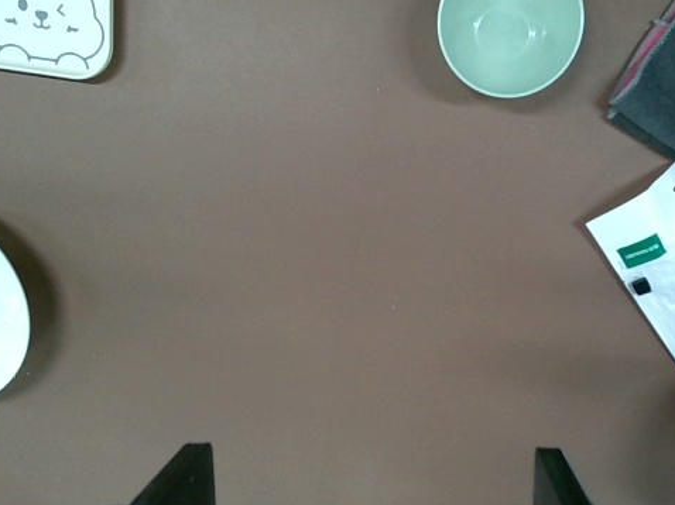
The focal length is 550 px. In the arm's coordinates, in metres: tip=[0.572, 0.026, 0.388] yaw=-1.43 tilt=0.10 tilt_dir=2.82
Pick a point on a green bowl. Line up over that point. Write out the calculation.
Green bowl: at (510, 23)
Spot straight below the gripper: (416, 241)
Error right in the image ≈ 0.087 m
Error up in the image ≈ 0.201 m
Image right, in the arm's axes = (cos(yaw), sin(yaw)) = (cos(-1.43), sin(-1.43)) = (0.140, -0.990)
Image up, in the arm's axes = (-sin(yaw), cos(yaw)) = (0.990, 0.140)
Move = error right × image right + error up × image up = 0.087 × (0.140, -0.990) + 0.201 × (0.990, 0.140) = (0.211, -0.058) m
Goal = tip + move = (0.572, 0.026) + (0.211, -0.058) = (0.783, -0.032) m
Length of the move = √(0.211² + (-0.058)²) = 0.219 m
Already lined up (within 0.02 m)? 0.219 ≥ 0.02, so no
